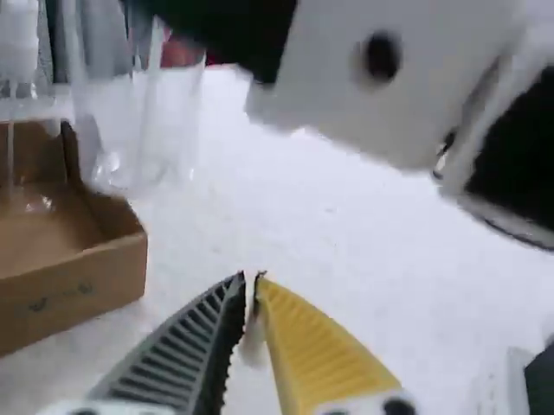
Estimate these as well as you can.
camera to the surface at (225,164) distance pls Roughly 0.41 m.
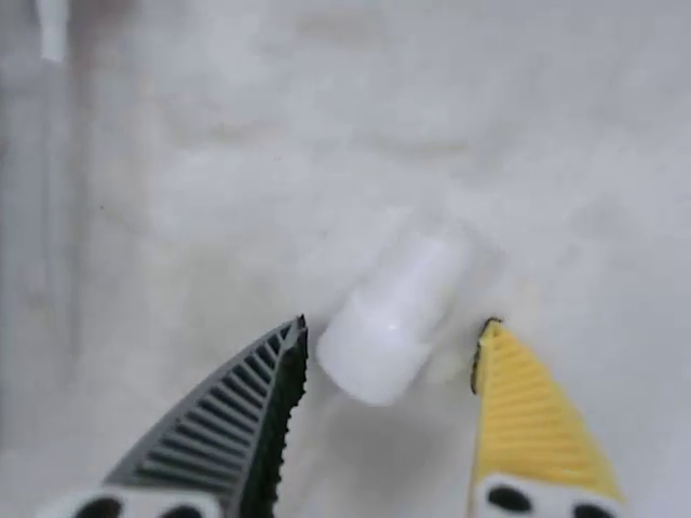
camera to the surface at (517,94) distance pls Roughly 0.12 m.
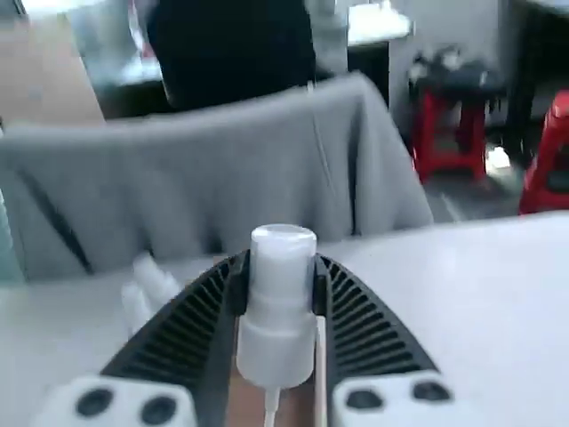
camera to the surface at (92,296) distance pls Roughly 0.54 m.
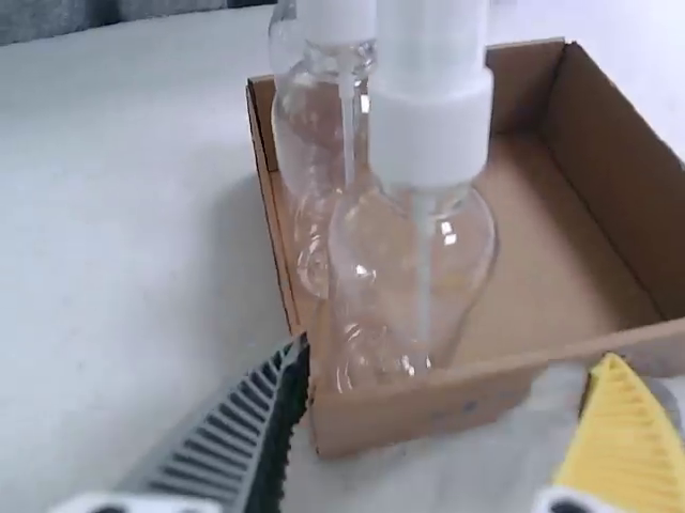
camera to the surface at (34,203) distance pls Roughly 0.26 m.
